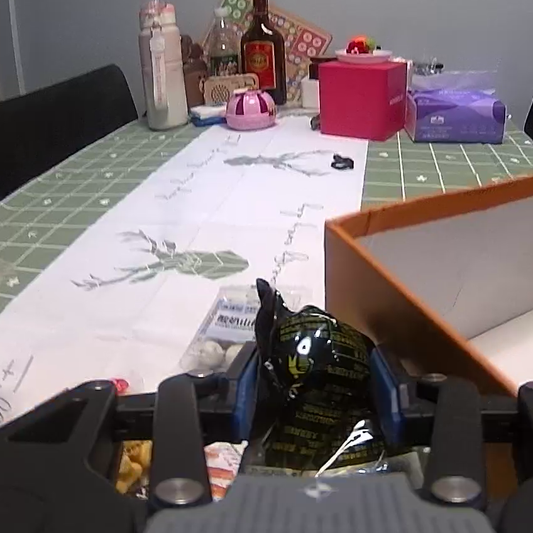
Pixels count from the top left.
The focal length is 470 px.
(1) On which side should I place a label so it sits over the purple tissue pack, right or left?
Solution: Right
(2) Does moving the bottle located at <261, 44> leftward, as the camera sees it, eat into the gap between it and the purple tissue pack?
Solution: No
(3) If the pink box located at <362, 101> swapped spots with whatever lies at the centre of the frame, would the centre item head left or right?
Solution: Right
